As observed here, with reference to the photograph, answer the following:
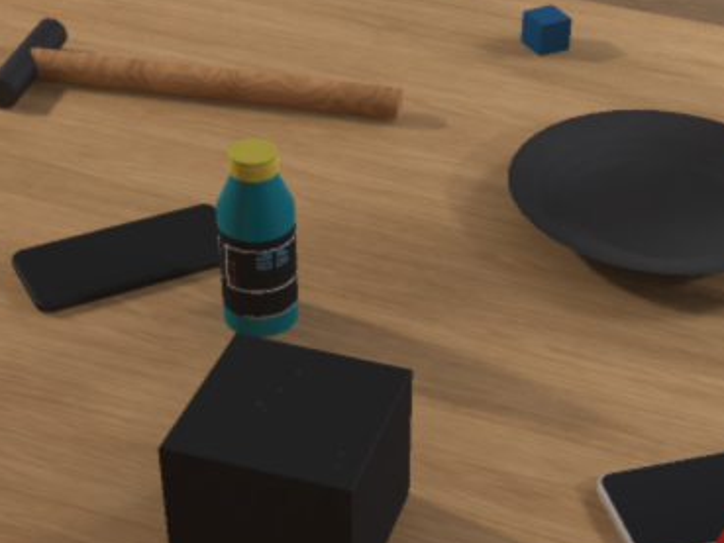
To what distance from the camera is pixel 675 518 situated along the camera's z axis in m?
0.808

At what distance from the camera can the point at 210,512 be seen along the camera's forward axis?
748 mm

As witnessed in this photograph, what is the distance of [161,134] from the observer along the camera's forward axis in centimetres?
116.4

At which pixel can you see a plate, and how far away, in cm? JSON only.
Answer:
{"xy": [662, 193], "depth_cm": 109.1}

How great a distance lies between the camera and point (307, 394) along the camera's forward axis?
2.513 feet

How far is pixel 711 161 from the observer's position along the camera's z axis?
44.05 inches

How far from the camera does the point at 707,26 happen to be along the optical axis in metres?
1.329

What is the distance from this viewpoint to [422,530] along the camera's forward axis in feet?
2.668

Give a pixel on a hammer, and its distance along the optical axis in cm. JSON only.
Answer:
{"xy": [177, 79], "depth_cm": 119.7}

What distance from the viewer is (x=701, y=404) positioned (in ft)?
2.950

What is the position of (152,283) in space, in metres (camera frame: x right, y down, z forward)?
(-0.139, 0.008, 0.998)
